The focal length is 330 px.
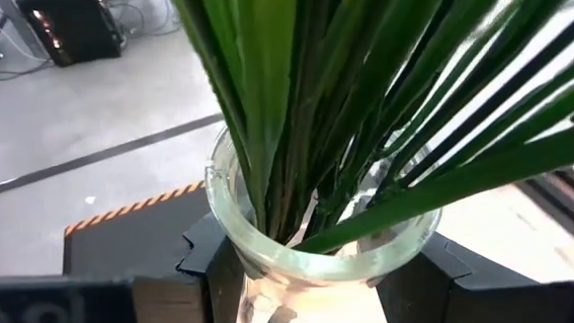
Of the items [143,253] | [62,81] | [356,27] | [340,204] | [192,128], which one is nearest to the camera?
[356,27]

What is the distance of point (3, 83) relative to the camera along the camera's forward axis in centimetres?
231.0

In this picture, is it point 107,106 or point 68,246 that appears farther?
point 107,106

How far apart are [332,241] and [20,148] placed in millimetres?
2413

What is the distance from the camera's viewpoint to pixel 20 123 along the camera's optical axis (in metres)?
2.028

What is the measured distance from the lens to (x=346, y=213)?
0.087m

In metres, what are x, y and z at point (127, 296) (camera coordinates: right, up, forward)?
(-0.017, -0.014, 0.035)

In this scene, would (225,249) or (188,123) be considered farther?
(188,123)

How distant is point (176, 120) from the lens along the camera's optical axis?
6.565 feet

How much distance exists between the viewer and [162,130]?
76.81 inches

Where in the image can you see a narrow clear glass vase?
(308, 260)

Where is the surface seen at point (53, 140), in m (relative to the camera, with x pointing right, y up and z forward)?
(-1.409, 0.128, 1.928)

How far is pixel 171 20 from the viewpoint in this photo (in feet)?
9.124

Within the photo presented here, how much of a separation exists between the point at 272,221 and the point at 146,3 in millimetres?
3391

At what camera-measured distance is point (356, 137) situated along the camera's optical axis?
0.226ft

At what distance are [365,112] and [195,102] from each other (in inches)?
85.09

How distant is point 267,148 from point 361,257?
0.029 meters

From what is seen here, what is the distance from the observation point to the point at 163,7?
288.2 centimetres
